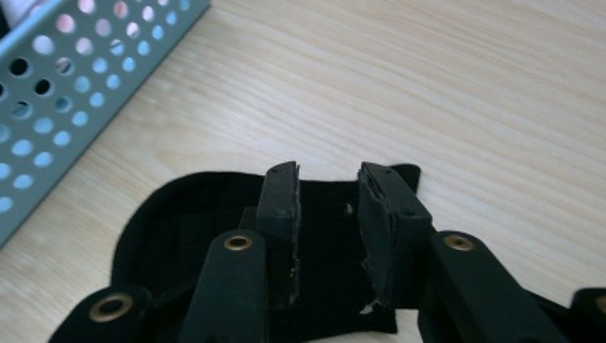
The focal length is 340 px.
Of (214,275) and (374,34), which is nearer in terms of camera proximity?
(214,275)

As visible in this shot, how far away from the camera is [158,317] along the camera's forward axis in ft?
0.20

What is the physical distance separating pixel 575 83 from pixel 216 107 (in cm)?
24.5

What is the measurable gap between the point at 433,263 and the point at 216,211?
0.15 metres

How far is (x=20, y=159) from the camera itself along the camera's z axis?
0.17 metres

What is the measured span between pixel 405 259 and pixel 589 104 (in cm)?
23.1

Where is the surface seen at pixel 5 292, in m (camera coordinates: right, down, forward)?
(-0.162, 0.066, 0.181)

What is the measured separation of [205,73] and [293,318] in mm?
169

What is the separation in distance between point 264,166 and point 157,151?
69 mm

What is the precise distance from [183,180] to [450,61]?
0.20 m

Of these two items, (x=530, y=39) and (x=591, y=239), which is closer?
(x=591, y=239)

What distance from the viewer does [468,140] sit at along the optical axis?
21.4 centimetres

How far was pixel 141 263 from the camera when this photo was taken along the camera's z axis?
186 mm

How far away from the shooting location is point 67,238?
0.19m

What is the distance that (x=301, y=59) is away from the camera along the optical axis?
9.39 inches

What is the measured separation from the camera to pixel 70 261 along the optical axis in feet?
0.61

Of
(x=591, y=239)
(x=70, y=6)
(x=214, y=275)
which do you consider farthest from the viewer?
(x=591, y=239)

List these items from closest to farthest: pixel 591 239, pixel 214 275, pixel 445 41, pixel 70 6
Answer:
pixel 214 275, pixel 70 6, pixel 591 239, pixel 445 41

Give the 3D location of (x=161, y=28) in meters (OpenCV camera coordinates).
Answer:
(-0.093, -0.094, 0.220)

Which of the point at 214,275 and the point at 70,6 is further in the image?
the point at 70,6

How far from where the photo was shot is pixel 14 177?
0.570ft

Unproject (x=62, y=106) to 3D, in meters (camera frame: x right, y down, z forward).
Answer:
(-0.132, -0.036, 0.183)

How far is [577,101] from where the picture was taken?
22.4 centimetres
